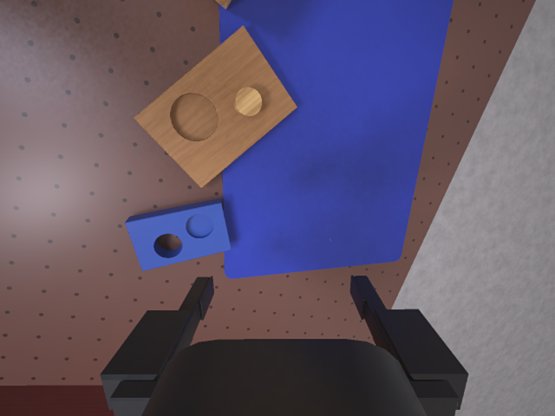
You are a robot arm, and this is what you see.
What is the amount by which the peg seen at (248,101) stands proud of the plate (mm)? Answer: 12mm
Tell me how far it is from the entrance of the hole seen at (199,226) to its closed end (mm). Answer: 5mm
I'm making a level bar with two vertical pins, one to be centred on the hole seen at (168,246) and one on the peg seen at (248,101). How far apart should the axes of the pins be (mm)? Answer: 134mm
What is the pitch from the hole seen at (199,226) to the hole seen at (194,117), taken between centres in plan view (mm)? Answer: 88mm
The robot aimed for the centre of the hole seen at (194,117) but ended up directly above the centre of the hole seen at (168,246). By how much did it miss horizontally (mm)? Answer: 107mm
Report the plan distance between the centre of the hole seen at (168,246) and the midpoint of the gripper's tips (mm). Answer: 72mm
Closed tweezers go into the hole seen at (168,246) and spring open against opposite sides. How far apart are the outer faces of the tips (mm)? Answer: 23mm
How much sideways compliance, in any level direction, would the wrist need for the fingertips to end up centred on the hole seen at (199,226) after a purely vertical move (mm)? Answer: 43mm
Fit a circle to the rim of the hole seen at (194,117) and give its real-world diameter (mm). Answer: 35mm
